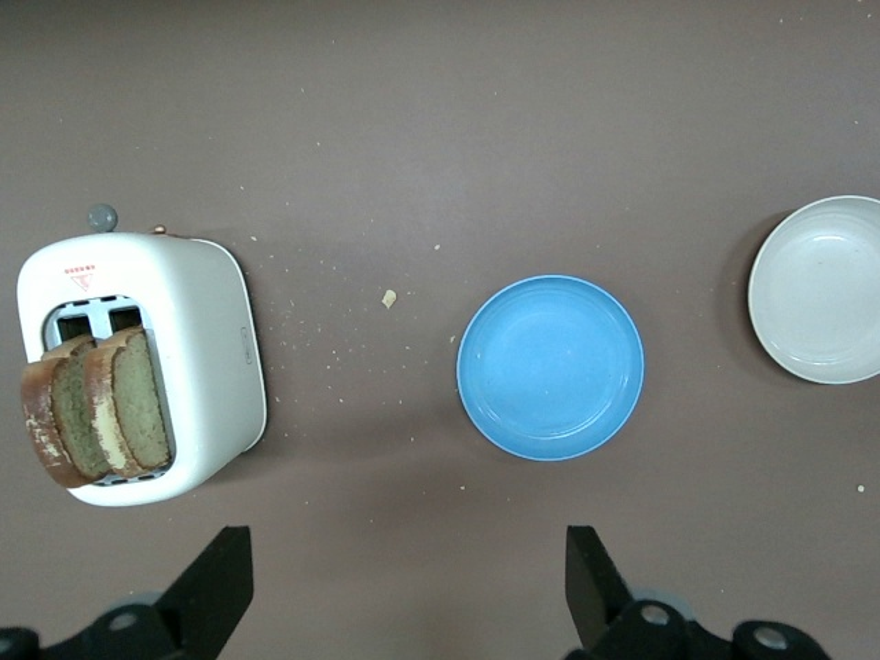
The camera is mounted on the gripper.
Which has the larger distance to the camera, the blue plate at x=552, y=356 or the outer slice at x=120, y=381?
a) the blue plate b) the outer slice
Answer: a) the blue plate
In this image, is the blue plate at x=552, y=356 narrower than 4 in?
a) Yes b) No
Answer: b) No
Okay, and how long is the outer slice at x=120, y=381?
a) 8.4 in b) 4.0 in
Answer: b) 4.0 in
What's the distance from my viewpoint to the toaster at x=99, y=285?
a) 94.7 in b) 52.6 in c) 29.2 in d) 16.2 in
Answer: d) 16.2 in
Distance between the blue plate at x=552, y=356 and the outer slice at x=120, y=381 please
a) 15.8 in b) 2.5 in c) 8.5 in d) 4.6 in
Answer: a) 15.8 in
